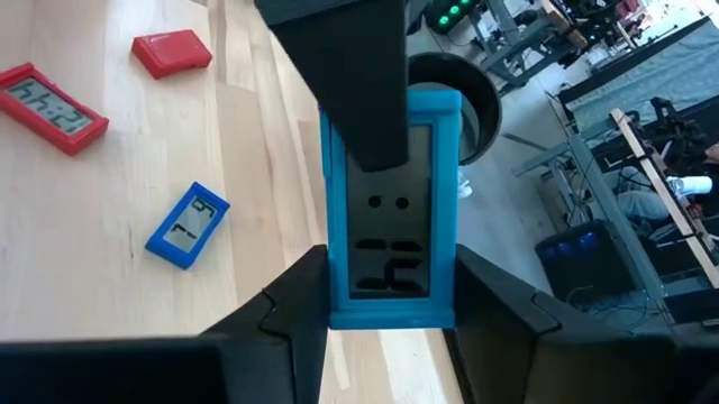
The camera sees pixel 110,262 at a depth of 10 inches.
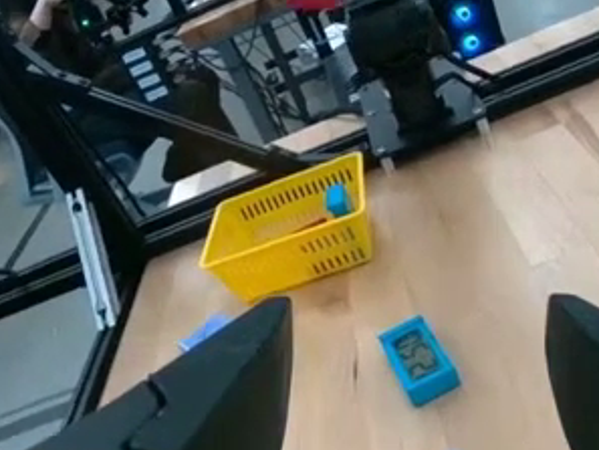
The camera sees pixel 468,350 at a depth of 17 inches.
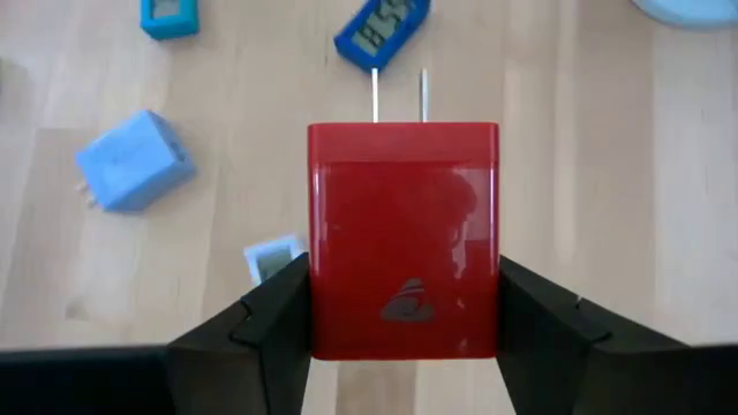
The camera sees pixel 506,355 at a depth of 3 inches.
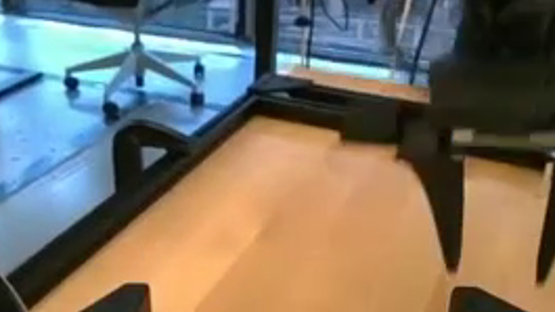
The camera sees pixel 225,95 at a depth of 127 inches.
